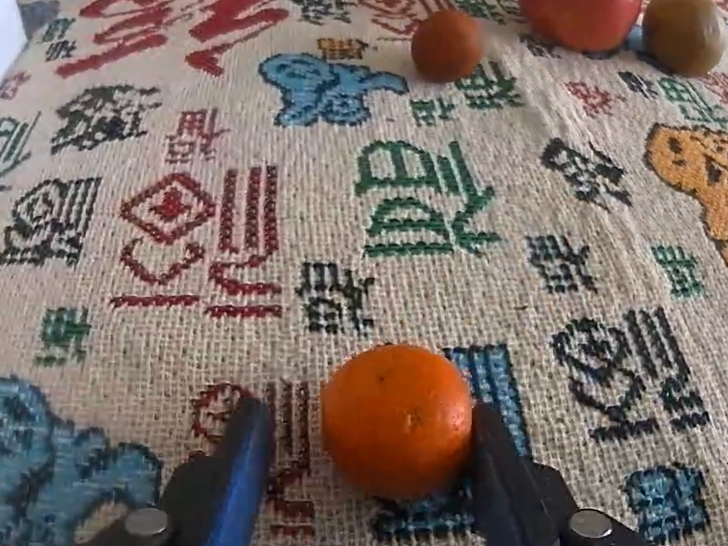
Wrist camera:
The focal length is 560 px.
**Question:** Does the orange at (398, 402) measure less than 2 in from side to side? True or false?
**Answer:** true

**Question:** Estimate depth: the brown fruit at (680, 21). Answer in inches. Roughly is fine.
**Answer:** Around 9 in.

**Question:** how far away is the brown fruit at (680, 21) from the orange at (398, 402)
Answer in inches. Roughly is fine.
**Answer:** They're about 10 in apart.

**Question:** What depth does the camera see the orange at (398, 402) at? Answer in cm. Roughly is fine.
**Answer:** Looks like 10 cm.

